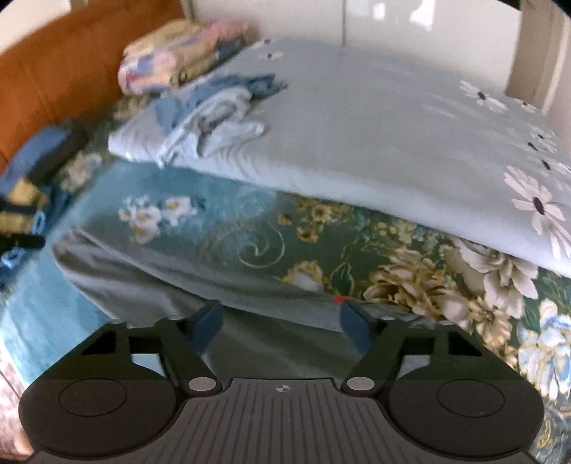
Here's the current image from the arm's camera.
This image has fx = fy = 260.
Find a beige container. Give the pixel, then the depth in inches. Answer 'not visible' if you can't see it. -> not visible
Can you tell how far the grey garment @ (185, 285) is from the camera? Answer in a sentence. Answer 'not visible' if you can't see it. -> By my estimate, the grey garment @ (185, 285) is 15.4 inches from the camera.
